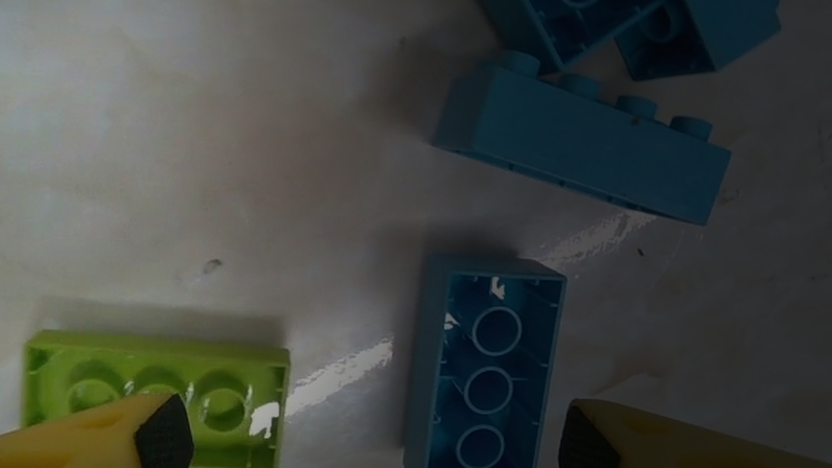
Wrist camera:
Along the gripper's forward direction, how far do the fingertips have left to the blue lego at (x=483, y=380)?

4.7 cm

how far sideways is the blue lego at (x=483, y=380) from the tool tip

Right 2.9 cm

